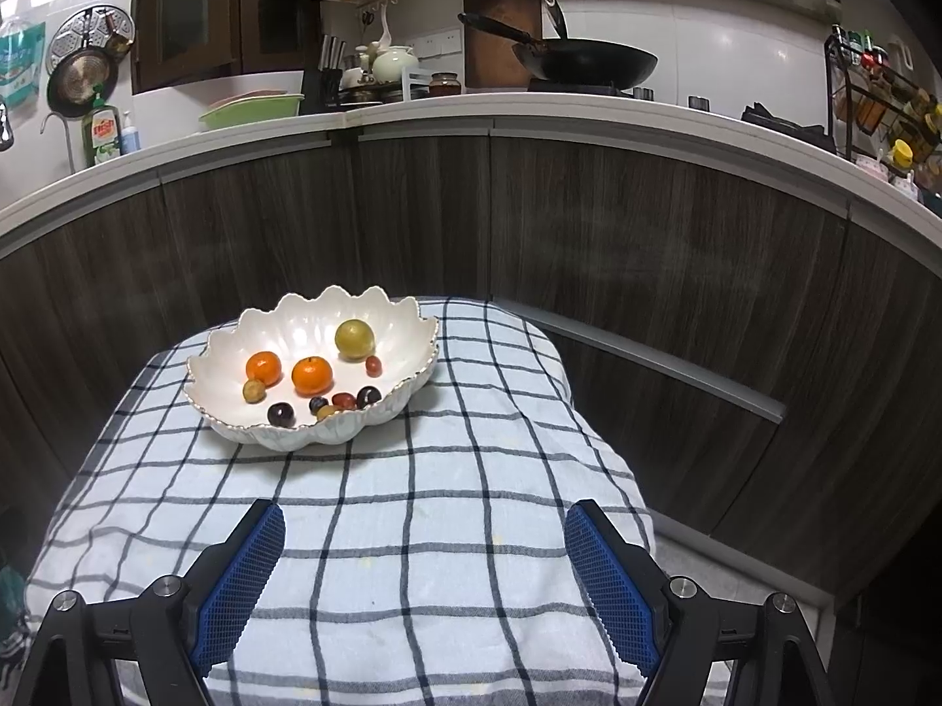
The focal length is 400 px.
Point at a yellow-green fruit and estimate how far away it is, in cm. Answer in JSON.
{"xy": [354, 338], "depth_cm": 47.3}
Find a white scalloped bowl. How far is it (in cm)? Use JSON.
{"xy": [300, 326], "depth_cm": 52.0}
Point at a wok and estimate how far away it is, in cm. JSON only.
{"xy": [562, 61], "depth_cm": 55.9}
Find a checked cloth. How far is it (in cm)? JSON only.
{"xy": [424, 609], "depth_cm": 24.0}
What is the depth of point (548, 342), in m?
0.523
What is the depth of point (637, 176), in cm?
46.3
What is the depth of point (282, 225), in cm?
77.5
